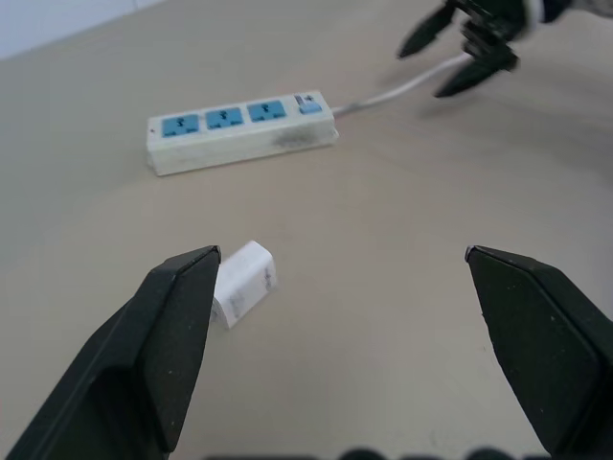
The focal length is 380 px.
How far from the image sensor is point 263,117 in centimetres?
34.8

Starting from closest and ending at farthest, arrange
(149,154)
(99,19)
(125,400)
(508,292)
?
(125,400) < (508,292) < (149,154) < (99,19)

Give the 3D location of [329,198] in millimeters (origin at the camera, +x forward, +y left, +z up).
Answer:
(315, -20, 28)

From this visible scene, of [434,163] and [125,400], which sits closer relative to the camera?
[125,400]

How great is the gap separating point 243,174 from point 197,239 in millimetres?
81

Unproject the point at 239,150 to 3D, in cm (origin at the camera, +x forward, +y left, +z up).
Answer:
(34.6, 6.0, 7.5)

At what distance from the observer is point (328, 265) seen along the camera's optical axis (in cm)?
27.0

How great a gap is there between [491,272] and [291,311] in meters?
0.172

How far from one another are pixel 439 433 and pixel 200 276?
0.171 metres

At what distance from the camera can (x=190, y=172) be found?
1.129ft

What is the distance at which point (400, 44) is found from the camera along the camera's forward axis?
1.632 feet

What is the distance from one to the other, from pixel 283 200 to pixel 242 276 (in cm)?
10.4

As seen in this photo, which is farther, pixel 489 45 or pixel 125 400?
pixel 489 45

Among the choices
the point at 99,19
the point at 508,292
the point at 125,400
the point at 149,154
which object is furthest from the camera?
the point at 99,19

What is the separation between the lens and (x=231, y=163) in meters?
0.352

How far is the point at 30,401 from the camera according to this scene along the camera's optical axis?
213 millimetres

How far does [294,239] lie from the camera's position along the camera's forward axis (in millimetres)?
287

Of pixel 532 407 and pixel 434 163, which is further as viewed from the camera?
pixel 434 163

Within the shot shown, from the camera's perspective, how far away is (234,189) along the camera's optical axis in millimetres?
328

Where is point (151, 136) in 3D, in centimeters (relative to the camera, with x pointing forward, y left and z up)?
(33.6, 13.8, 8.6)

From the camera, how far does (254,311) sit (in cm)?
24.7

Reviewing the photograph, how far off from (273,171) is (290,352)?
0.172 meters

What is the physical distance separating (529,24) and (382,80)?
0.497ft
